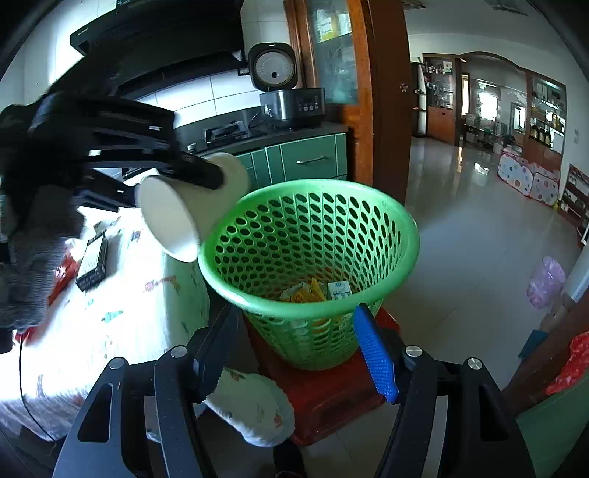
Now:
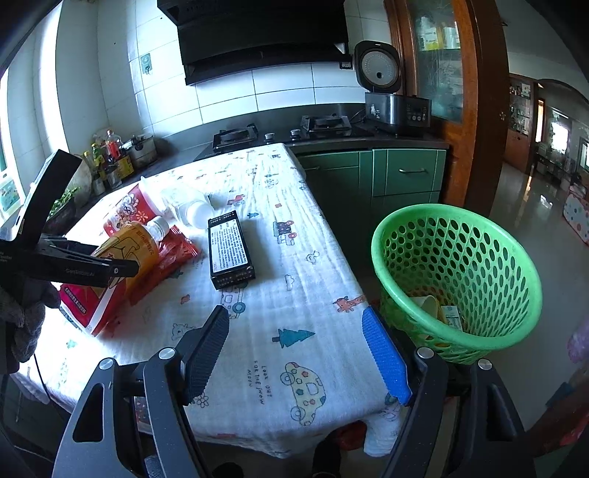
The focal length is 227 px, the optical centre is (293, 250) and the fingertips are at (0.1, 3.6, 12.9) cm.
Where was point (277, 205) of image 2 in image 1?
[140, 217]
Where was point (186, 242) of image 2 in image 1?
[73, 262]
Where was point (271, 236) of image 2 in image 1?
[125, 243]
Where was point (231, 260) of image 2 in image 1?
[88, 266]
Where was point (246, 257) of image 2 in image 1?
[97, 262]
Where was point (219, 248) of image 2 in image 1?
[85, 260]
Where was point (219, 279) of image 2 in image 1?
[80, 282]
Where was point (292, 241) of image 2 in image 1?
[137, 243]
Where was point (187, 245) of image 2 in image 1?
[73, 264]
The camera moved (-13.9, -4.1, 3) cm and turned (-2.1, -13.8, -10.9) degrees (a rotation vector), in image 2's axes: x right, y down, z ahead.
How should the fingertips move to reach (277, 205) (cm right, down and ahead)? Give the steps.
Match in image 1: (140, 217)
Lens distortion: too large to triangulate
Depth ≈ 34.7 cm
Right of the camera = (x - centre x) · depth / focal length = (277 - 293) · 34.7 / 227 = -2.4 cm
Down from the camera = (y - centre y) · depth / focal length = (205 - 250) · 34.7 / 227 = -6.9 cm
Offset = (right, down, depth) - fingertips = (-2.4, -6.9, 34.7) - (0.1, 3.6, 12.9) = (-2.5, -10.5, 21.8) cm
Between the fingers? no
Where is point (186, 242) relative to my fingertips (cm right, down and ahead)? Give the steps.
Match in image 1: (73, 262)
Lens distortion: too large to triangulate
Depth ≈ 27.6 cm
Right of the camera ≈ -14.0 cm
Down from the camera ≈ -1.0 cm
Offset = (right, down, depth) - fingertips = (-14.0, -1.0, 27.6) - (0.1, 3.6, 12.9) = (-14.1, -4.6, 14.7) cm
Between the fingers? no
